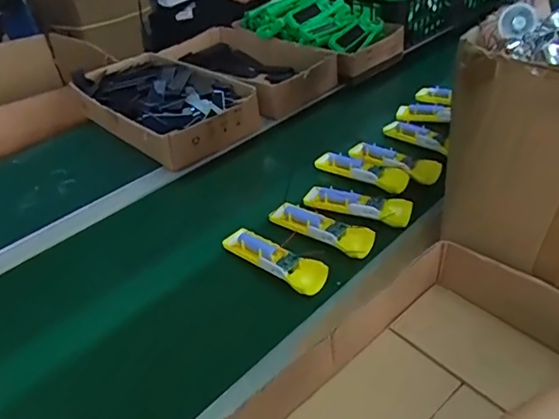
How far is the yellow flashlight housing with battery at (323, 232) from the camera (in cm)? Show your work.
Endpoints: (269, 213), (372, 247)
Real size ≈ 16.1 cm
Apparent size = √((372 − 269)² + (247 − 213)²) = 108 px
Focal length ≈ 490 px
Distance = focal length × real size ÷ apparent size = 490 × 16.1 ÷ 108 = 73.0 cm
